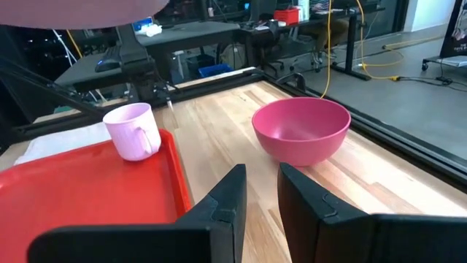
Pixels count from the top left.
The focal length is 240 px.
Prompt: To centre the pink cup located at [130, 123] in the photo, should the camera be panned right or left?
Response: left

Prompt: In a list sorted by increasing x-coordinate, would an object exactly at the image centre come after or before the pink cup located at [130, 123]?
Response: after

